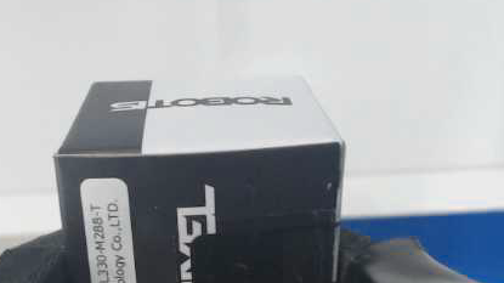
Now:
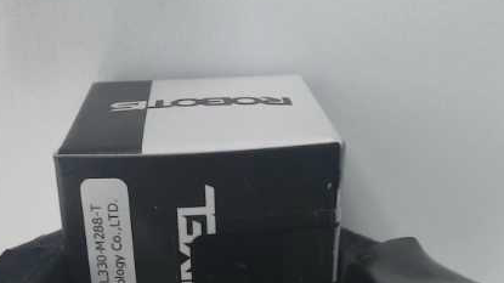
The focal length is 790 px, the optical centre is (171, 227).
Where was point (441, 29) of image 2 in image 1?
out of view
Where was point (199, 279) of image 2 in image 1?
moved
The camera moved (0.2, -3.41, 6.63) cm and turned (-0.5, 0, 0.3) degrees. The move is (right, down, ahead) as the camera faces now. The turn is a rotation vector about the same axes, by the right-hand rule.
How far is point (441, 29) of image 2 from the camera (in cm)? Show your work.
Match in image 1: out of view, so can't triangulate
Depth by eye ≈ 17.3 cm
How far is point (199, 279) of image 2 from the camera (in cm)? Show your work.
Match in image 1: it moved, so can't triangulate
Depth by eye ≈ 14.1 cm
